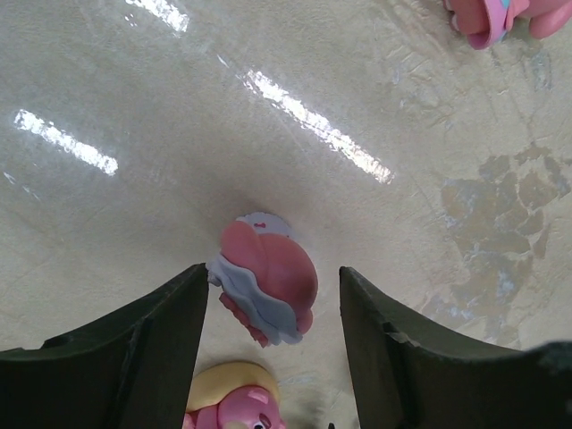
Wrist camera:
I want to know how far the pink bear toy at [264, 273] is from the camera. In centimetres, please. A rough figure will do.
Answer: 13 centimetres.
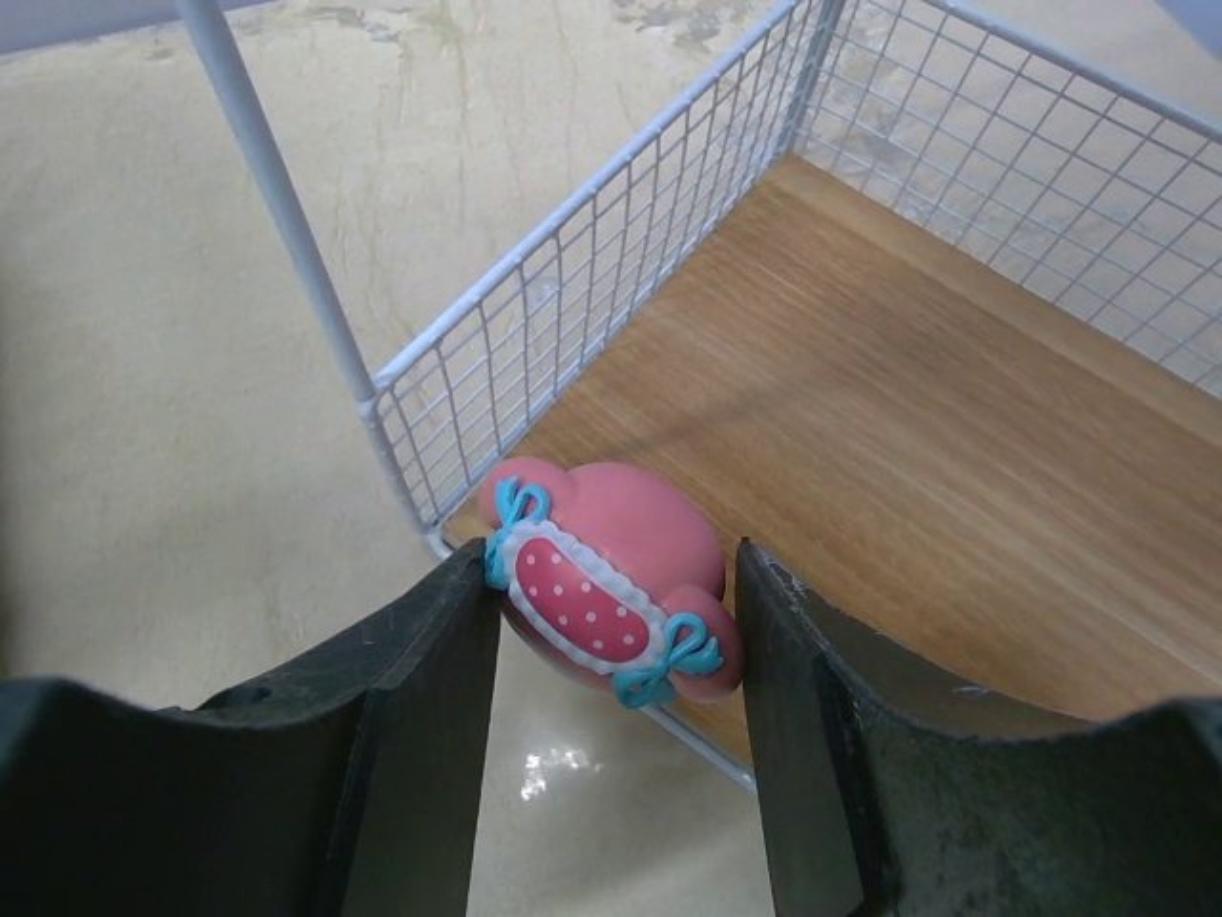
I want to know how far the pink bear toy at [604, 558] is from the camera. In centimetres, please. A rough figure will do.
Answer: 12 centimetres.
